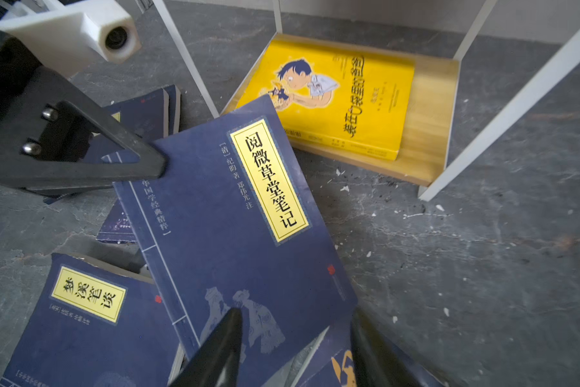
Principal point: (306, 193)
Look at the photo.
Quick one: the yellow label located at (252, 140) relative to the gripper fingertips, in cm, axes x right, y down, z forward?
Answer: (-3.8, -9.2, 8.5)
